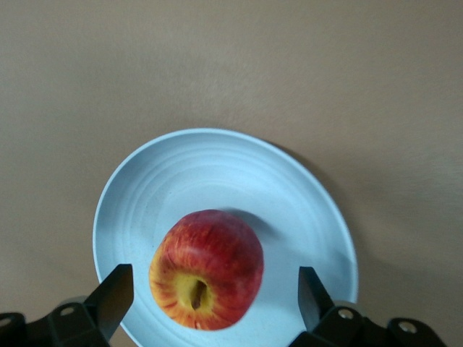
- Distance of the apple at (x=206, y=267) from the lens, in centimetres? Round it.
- It's roughly 15 cm from the lens.
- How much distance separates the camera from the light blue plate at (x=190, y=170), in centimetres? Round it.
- 21 cm or so.
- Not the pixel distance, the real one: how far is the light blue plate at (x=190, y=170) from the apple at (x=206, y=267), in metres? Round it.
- About 0.08 m.
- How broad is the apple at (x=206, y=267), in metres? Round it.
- Best guess: 0.06 m.
